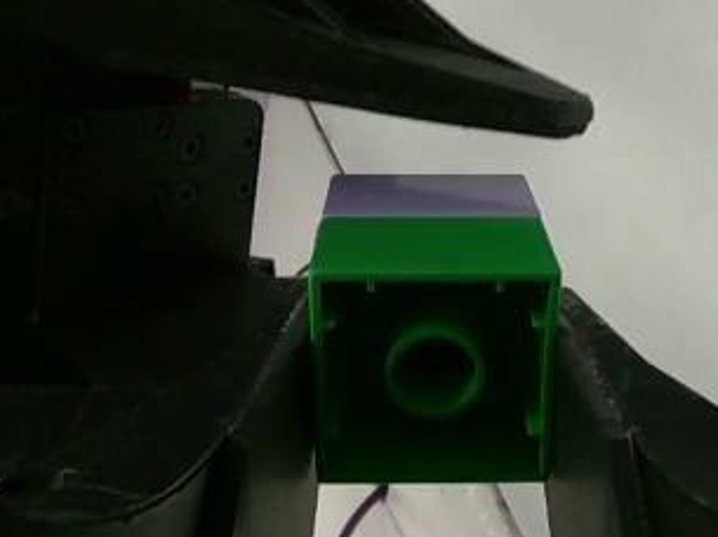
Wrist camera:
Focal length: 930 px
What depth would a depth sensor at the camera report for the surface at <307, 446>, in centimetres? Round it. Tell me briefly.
The depth is 13 cm.
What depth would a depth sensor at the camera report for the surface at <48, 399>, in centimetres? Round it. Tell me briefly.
The depth is 15 cm.
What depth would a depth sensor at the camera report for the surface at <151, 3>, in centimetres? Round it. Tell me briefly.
The depth is 13 cm.
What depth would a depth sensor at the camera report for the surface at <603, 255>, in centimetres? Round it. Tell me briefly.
The depth is 42 cm.
